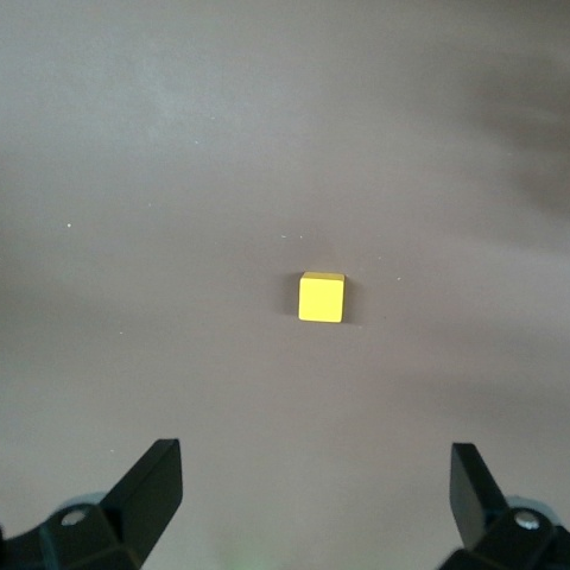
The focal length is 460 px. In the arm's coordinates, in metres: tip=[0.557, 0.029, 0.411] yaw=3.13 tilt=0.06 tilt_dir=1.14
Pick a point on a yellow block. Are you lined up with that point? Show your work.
Yellow block: pixel (322, 290)
Spot straight below the gripper: (345, 285)
Error right in the image ≈ -0.027 m
Error up in the image ≈ -0.005 m
Image right, in the arm's axes = (cos(yaw), sin(yaw)) = (cos(3.13), sin(3.13)) = (-1.000, 0.012)
Image up, in the arm's axes = (-sin(yaw), cos(yaw)) = (-0.012, -1.000)
Move = error right × image right + error up × image up = -0.027 × (-1.000, 0.012) + (-0.005) × (-0.012, -1.000) = (0.027, 0.005) m
New position = tip + move = (0.557, 0.029) + (0.027, 0.005) = (0.584, 0.034) m
Length of the move = √(0.027² + 0.005²) = 0.027 m
Lined up (within 0.02 m)? 0.027 ≥ 0.02, so no
